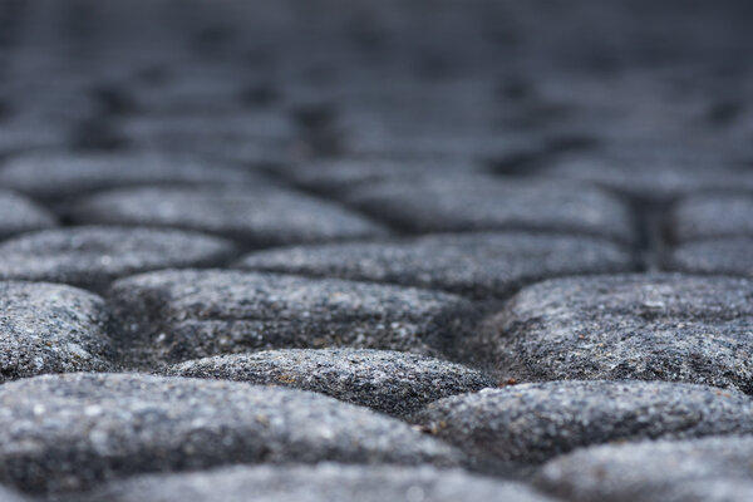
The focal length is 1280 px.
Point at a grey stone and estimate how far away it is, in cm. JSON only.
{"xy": [453, 262], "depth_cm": 45.6}
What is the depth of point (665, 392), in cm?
34.7
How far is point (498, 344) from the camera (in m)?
0.402
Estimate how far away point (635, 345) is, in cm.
38.2
